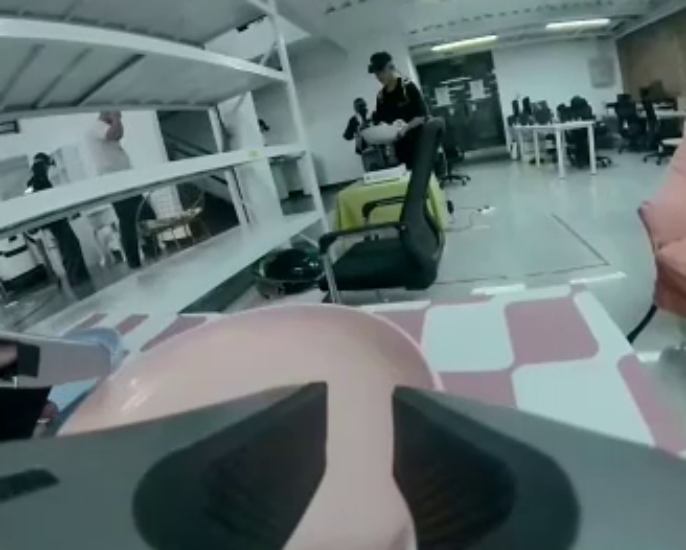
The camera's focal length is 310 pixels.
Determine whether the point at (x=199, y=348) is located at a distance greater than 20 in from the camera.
no

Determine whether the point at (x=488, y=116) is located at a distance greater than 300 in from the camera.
no

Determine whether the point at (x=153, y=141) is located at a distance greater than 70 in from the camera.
yes

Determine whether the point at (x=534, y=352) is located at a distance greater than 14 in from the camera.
no

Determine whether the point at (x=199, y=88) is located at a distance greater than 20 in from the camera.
yes

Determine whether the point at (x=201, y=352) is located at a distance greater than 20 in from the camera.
no

